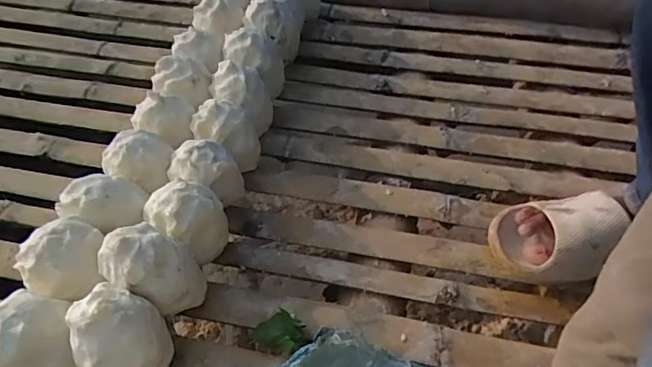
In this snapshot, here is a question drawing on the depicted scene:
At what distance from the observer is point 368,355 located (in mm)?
504

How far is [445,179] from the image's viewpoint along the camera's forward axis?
68.0cm

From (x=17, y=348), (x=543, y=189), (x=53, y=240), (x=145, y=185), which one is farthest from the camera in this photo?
(x=543, y=189)

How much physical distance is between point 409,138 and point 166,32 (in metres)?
0.528

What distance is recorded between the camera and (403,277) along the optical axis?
1.912 ft

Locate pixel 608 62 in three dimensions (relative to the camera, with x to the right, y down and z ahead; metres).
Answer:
(0.499, -0.213, 0.860)

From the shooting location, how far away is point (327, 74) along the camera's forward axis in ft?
2.779

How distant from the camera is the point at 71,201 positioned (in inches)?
20.83

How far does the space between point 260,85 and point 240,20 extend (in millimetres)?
171

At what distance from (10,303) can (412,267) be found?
42.4cm

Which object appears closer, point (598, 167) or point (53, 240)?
point (53, 240)

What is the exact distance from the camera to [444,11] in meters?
0.940

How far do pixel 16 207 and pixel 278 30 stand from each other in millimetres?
458

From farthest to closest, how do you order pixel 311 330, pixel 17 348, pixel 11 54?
pixel 11 54 → pixel 311 330 → pixel 17 348

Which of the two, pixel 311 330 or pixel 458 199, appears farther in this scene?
pixel 458 199

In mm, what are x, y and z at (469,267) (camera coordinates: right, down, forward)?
(174, 102, 593)

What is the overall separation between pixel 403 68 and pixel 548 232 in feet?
1.387

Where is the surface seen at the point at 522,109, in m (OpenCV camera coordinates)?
(0.319, -0.120, 0.792)

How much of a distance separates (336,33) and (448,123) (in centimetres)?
30.6

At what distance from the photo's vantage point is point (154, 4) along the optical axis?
39.51 inches

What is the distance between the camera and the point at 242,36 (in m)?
0.727

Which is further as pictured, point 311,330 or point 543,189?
point 543,189

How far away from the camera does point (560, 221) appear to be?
21.19 inches
